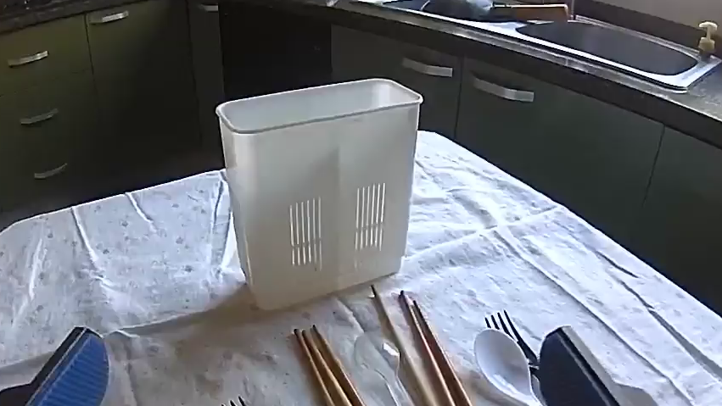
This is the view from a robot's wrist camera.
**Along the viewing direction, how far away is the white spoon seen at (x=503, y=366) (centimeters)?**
33.8

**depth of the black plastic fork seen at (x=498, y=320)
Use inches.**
15.2

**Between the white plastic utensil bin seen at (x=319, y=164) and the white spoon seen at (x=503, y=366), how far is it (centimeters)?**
19.3

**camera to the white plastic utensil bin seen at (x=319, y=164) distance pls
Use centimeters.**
35.7

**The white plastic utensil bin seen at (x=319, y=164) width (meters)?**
0.137

